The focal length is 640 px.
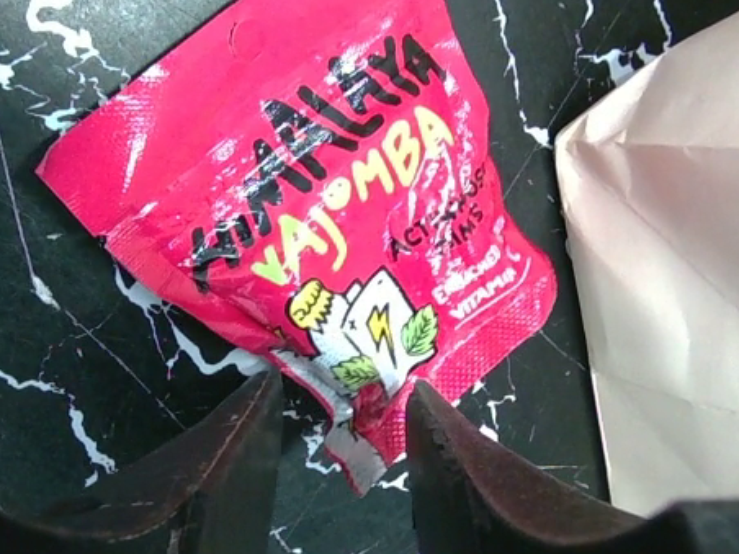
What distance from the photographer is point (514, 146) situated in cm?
16.7

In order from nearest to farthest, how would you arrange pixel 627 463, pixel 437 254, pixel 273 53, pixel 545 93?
pixel 273 53
pixel 437 254
pixel 545 93
pixel 627 463

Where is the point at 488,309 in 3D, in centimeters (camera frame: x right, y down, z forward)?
(2.8, 0.8, 15.2)

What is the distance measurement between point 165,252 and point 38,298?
0.027m

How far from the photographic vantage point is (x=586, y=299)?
0.188 m

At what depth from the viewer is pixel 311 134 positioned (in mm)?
126

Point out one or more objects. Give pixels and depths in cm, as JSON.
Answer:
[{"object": "packet", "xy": [313, 224], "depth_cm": 12.8}]

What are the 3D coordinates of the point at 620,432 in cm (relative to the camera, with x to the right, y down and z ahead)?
(8.1, 5.0, 20.7)

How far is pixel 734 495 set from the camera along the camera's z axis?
0.183 meters

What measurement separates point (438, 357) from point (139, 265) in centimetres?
7.0

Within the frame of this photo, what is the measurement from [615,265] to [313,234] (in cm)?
9.0

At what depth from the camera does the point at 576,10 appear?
0.166 m

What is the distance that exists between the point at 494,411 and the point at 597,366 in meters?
0.037

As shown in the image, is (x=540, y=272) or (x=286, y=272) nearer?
(x=286, y=272)

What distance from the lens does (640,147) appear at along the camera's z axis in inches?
6.10

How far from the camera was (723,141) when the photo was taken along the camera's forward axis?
139 mm

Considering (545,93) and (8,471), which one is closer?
(8,471)

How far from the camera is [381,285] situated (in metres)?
0.137
